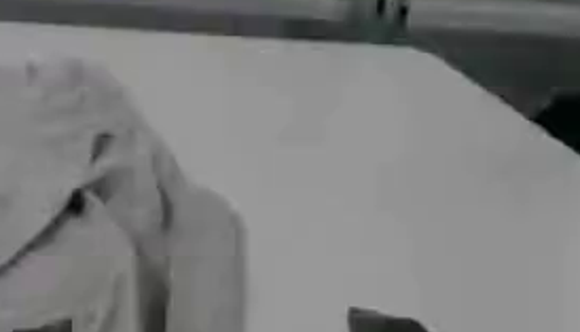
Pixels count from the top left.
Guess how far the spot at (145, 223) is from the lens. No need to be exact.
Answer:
377 mm
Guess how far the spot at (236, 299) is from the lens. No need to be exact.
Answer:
327 mm
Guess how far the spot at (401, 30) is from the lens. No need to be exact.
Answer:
1276 mm
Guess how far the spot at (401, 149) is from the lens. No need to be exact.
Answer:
534 mm
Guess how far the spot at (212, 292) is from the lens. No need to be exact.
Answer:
329 mm
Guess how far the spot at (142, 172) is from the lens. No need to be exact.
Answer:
426 mm
